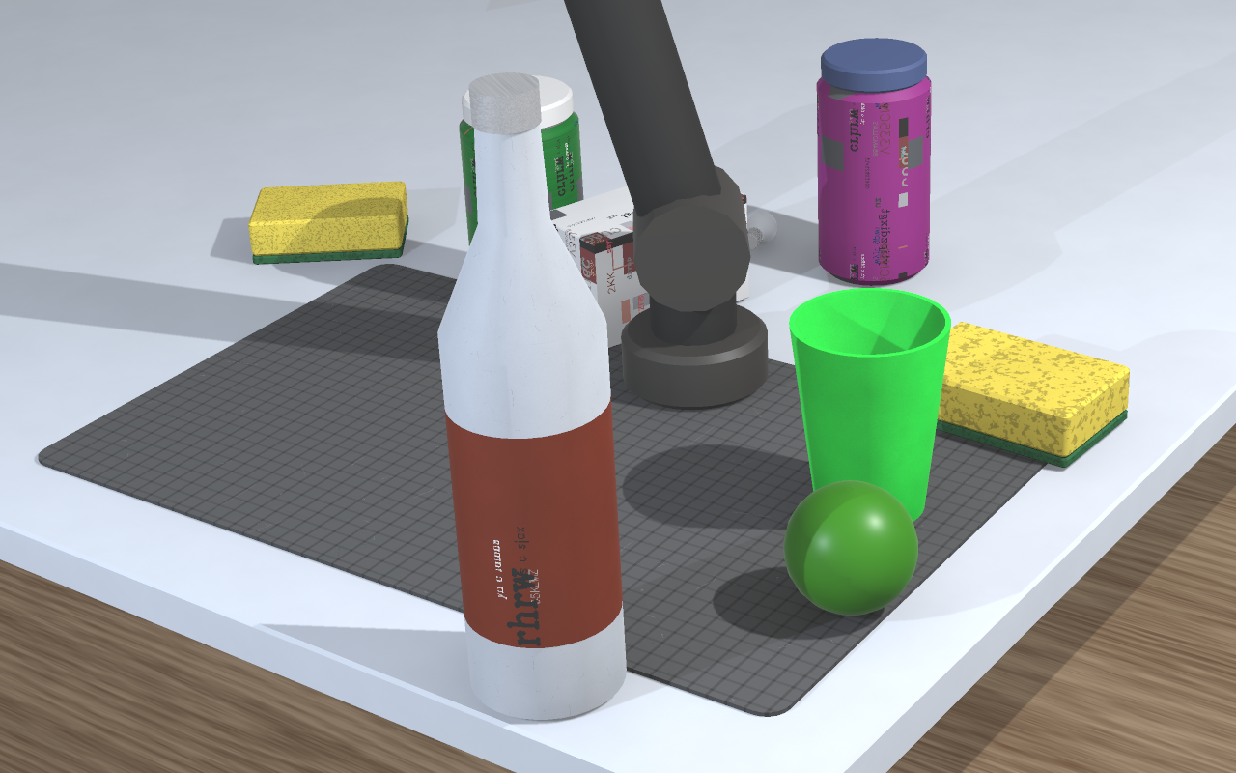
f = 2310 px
Can you tell how far the ball seen at (851, 548) is from the camera?
1. 3.71m
2. 6.78m
3. 2.03m
4. 1.11m
Answer: 4
depth of the sponge seen at (1028, 395)
1. 1.28m
2. 5.55m
3. 2.67m
Answer: 1
Depth of the bottle seen at (530, 437) from the viewer?
1. 2.23m
2. 0.47m
3. 1.02m
4. 0.21m
Answer: 3
Need the closer of the spot at pixel (407, 220) and the cup seen at (871, 393) to the camera.
1. the spot at pixel (407, 220)
2. the cup seen at (871, 393)
Answer: 2
Camera distance of the spot at pixel (914, 57)?
1. 1.46m
2. 2.97m
Answer: 1
